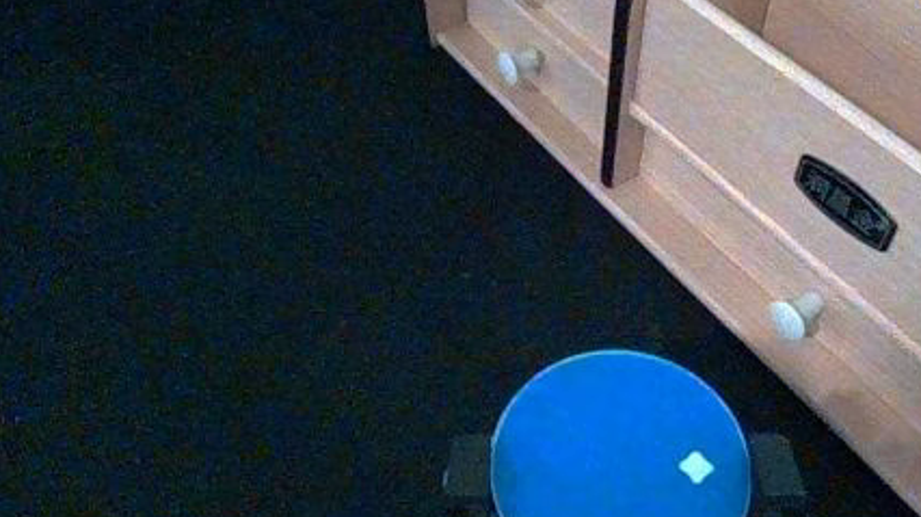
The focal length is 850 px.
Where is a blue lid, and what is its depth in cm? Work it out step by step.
Location: (617, 457)
Edge pixels: (491, 473), (749, 473)
Size in the image = 749 − 491 = 258 px
Real size ≈ 4.6 cm
Depth = focal length × real size / size in the image = 850 × 4.6 / 258 = 15.2 cm
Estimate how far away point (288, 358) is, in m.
0.250
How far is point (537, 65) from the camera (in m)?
0.310
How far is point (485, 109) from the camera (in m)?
0.326
